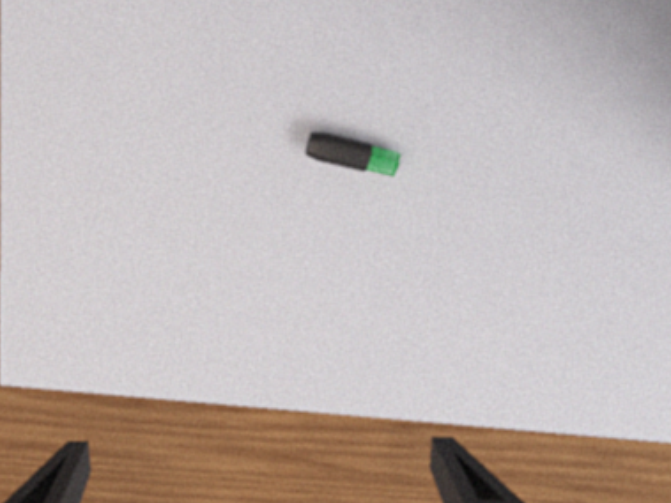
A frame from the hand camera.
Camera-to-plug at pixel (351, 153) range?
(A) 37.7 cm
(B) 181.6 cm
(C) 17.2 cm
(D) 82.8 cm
(A)
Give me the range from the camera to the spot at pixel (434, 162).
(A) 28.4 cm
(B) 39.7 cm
(B)
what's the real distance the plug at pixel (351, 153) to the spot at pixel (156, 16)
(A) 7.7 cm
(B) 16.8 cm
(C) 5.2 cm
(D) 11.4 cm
(D)
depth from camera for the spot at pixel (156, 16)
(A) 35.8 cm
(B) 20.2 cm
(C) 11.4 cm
(A)
